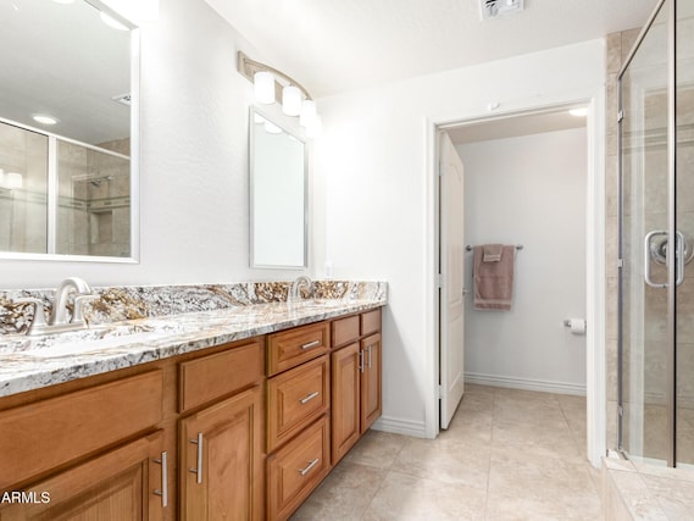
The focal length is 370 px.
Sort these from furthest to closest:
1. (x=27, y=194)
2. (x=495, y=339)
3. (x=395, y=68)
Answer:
(x=495, y=339) → (x=395, y=68) → (x=27, y=194)

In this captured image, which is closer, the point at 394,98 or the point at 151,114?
the point at 151,114

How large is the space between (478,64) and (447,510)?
2394 mm

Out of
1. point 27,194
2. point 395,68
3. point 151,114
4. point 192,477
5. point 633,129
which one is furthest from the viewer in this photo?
point 395,68

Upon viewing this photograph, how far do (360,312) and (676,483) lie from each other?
1.35 metres

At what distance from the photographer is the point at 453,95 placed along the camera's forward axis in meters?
2.30

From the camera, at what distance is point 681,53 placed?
157cm

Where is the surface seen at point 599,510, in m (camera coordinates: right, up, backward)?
(1.08, -1.07, -1.55)

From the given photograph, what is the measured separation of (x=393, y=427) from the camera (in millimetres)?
2356

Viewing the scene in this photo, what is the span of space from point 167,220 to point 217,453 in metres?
0.96

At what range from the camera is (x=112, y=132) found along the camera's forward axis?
1.35 m

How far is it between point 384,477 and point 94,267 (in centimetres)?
158

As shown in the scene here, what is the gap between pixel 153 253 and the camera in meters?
1.49

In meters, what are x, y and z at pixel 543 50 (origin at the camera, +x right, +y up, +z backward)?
(1.13, 1.20, -2.08)

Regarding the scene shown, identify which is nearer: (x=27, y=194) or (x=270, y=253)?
(x=27, y=194)

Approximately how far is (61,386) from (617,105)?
8.47ft

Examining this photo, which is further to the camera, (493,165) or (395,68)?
(493,165)

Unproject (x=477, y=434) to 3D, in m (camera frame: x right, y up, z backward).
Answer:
(0.82, -1.10, -2.29)

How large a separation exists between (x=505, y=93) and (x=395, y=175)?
80 centimetres

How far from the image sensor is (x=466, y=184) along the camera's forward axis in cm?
344

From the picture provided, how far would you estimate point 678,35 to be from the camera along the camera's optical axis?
5.13ft

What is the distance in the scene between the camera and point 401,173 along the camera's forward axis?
2.39 m

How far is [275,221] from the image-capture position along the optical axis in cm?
225
